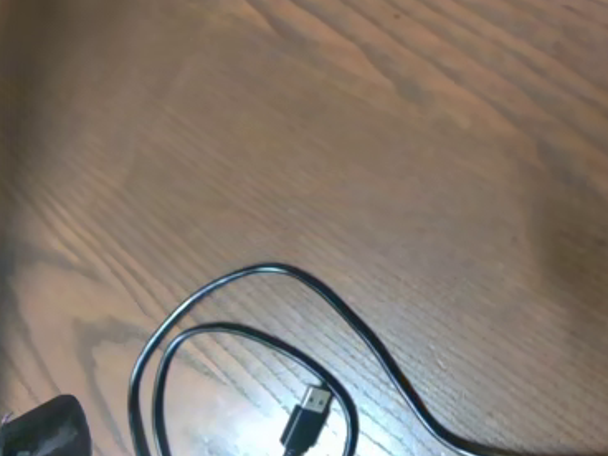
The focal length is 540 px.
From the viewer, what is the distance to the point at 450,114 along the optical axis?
10.73 inches

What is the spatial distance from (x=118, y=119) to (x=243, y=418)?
0.666 feet

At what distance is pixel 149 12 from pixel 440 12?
0.19 metres

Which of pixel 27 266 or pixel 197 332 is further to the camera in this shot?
pixel 27 266

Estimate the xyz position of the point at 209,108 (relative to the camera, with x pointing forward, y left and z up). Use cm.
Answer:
(32.9, 5.6, 7.1)

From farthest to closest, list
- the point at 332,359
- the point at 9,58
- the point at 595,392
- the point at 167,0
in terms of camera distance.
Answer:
the point at 9,58, the point at 167,0, the point at 332,359, the point at 595,392

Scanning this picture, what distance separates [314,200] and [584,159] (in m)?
0.14

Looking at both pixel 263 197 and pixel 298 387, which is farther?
pixel 263 197

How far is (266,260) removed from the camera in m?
0.30

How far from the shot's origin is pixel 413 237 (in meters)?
0.27

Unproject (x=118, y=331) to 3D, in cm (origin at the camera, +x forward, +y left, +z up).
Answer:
(32.5, 11.0, -6.2)

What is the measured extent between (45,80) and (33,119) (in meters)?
0.03

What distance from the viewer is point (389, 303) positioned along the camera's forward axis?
267 mm

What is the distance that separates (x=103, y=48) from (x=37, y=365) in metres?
0.21

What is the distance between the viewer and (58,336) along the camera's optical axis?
341mm

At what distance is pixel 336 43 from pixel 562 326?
191 mm

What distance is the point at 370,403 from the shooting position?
260 mm

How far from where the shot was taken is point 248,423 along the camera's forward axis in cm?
28.3

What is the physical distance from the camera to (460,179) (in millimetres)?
264

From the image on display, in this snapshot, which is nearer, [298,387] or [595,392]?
[595,392]

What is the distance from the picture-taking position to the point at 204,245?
31.3 cm

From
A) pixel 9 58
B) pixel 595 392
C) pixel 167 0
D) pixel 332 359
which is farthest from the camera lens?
pixel 9 58

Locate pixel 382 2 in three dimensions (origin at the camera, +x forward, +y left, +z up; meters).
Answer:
(0.299, -0.044, 0.124)
